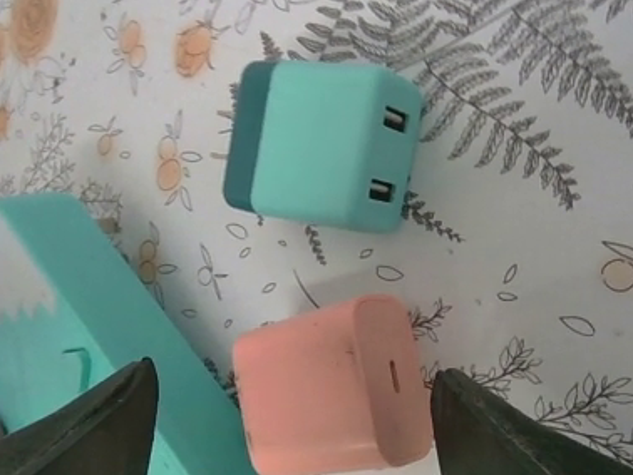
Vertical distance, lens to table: 15.6 centimetres
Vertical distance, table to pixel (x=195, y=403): 2.2 centimetres
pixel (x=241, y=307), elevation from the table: 0.0 centimetres
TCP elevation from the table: 4.0 centimetres
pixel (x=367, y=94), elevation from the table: 2.5 centimetres
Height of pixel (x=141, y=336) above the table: 2.7 centimetres
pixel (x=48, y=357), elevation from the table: 4.2 centimetres
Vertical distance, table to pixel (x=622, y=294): 0.0 centimetres
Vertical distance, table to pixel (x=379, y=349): 1.9 centimetres
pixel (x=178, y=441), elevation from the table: 3.3 centimetres
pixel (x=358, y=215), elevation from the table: 2.2 centimetres
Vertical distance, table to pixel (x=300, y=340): 2.7 centimetres
